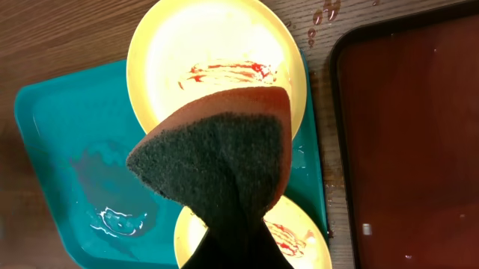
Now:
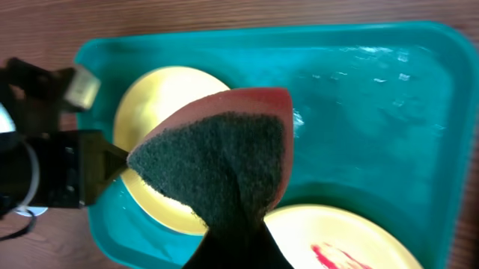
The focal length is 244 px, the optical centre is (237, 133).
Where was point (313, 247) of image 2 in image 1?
hidden
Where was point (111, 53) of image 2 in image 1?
[44, 95]
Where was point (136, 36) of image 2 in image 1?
[59, 78]
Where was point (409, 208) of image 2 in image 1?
[294, 176]
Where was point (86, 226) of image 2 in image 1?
[64, 248]
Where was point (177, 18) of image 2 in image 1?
[87, 56]
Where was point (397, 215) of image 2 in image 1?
[287, 183]
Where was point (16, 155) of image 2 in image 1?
moved
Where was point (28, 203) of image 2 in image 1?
moved
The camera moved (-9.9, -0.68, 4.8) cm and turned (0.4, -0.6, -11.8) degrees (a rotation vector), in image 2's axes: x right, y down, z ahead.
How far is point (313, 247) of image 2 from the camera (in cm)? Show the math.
Same point in image 1: hidden, so can't triangulate
Depth ≈ 24.4 cm
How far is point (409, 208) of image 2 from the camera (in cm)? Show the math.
Same point in image 1: (294, 176)
Lens distortion: small
Corrected for the turn = (294, 176) rotated by (-0.4, 0.6, 11.8) degrees = (287, 189)
Disparity in x = 287 - 409 = -122 px
Pixels from centre = 287 - 237 = 50 px
Depth = (focal length × move right - pixels from centre × move ahead) / disparity = (244 × (-9.9) - 50 × 4.8) / (-122) = (-2415.6 - 240) / (-122) = -2655.6 / (-122) = 21.8 cm
